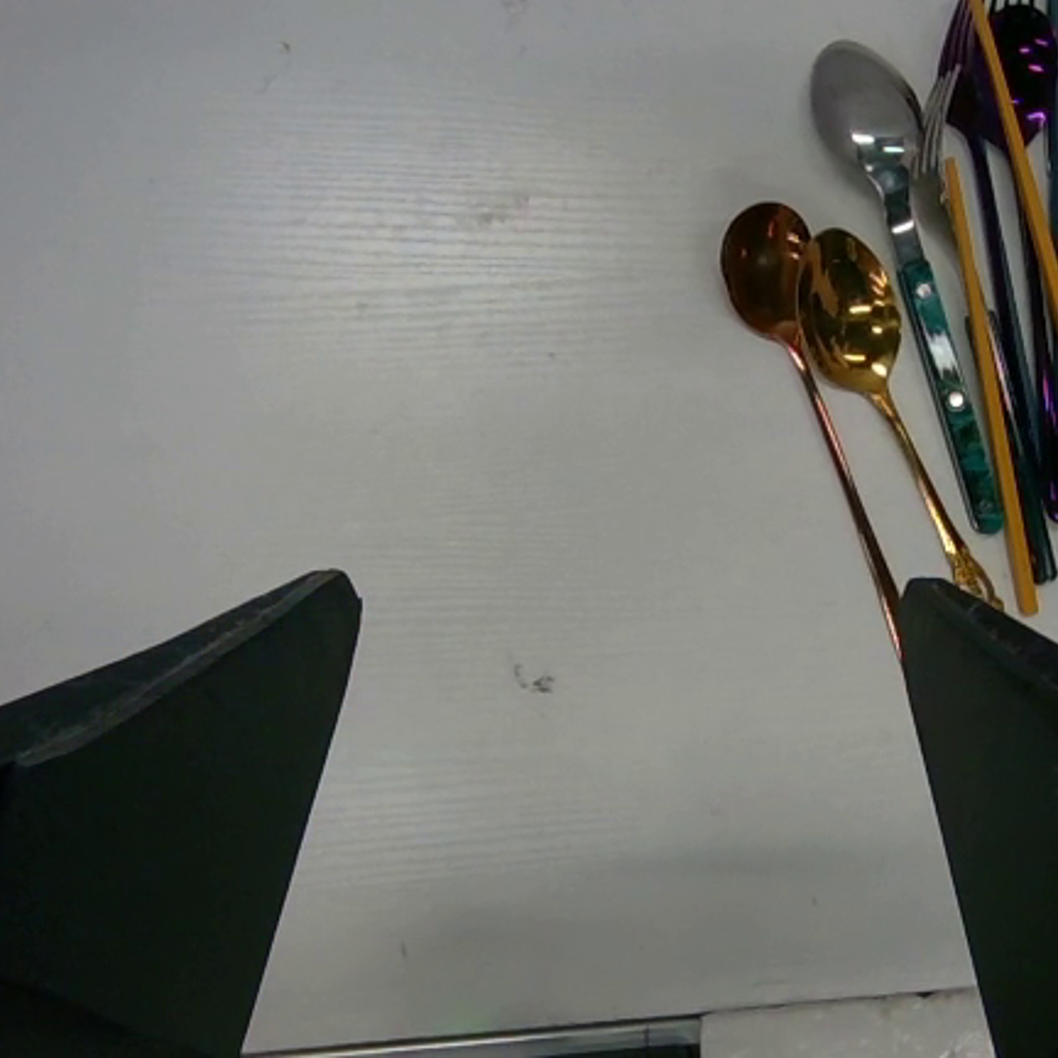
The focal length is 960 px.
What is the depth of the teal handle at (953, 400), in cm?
38.9
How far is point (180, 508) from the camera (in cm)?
36.3
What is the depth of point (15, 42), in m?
0.358
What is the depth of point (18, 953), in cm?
7.3
